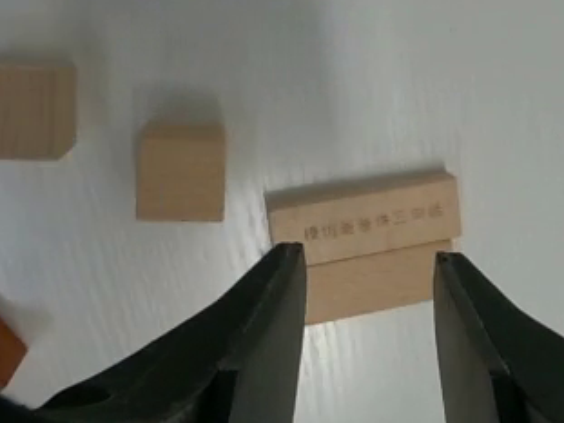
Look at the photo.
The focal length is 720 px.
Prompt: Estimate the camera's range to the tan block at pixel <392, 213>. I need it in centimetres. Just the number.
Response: 27.9

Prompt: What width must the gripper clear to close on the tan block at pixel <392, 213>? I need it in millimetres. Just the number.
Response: 27

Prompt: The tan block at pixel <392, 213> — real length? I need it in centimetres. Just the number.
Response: 7.3

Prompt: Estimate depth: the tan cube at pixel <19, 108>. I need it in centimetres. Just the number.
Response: 23.0

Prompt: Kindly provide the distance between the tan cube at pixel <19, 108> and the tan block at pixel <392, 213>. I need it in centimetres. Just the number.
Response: 13.7

